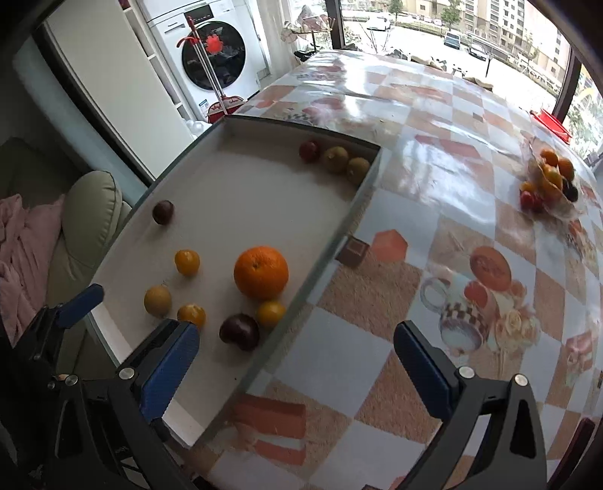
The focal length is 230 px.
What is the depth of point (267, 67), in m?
1.435
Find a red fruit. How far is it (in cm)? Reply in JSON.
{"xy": [308, 148], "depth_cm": 21.9}
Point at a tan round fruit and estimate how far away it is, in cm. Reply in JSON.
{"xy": [158, 298], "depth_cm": 16.7}
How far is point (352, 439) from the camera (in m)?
0.124
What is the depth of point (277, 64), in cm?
134.2
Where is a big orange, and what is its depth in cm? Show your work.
Position in the image: (260, 269)
Edge pixels: (233, 273), (288, 273)
Size in the image = 288 - 233 = 55 px
Actual size ≈ 3.8 cm
Distance from the camera = focal length * actual size / size in the image = 230 * 3.8 / 55 = 15.9 cm
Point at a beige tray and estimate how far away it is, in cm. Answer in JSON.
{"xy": [241, 189], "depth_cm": 23.1}
